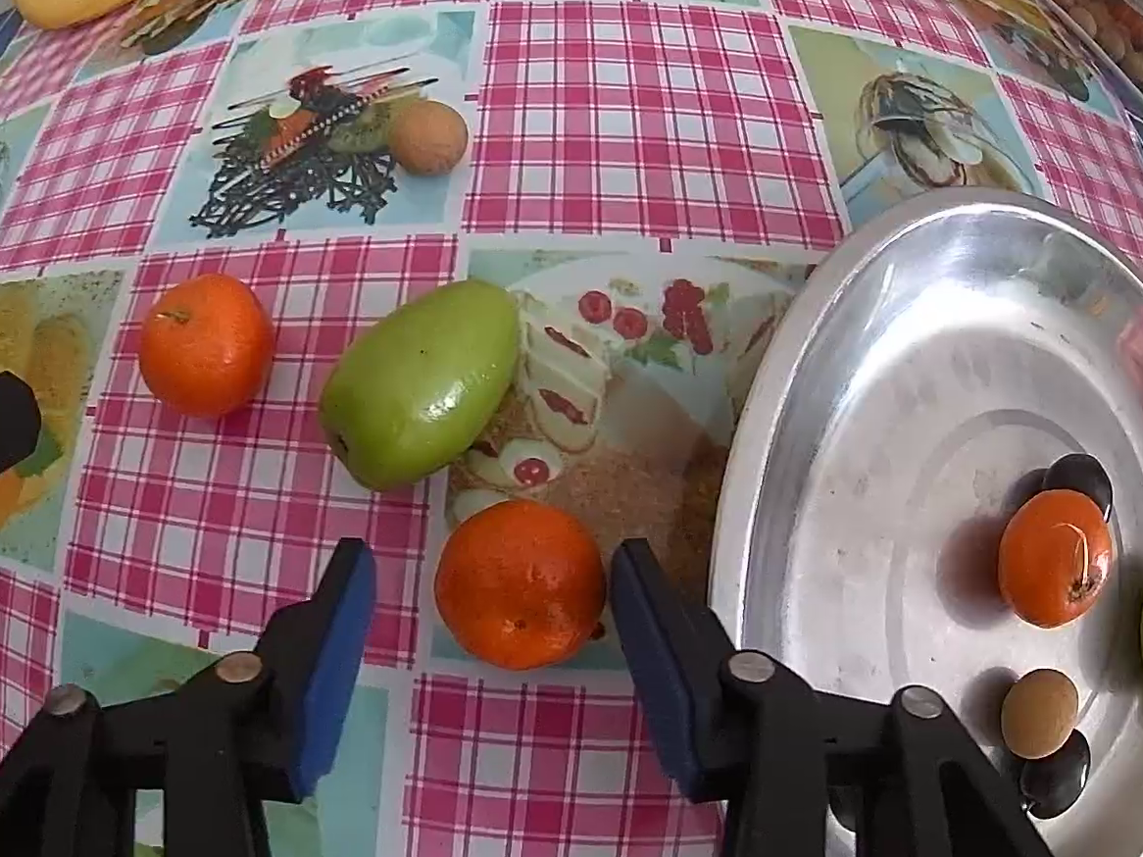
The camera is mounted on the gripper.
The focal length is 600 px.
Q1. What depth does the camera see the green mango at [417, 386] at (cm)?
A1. 12.9

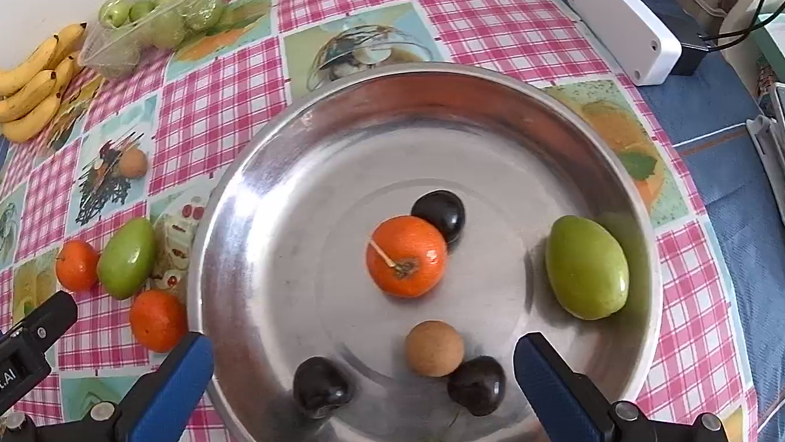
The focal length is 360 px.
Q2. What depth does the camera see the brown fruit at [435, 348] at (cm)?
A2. 14.7

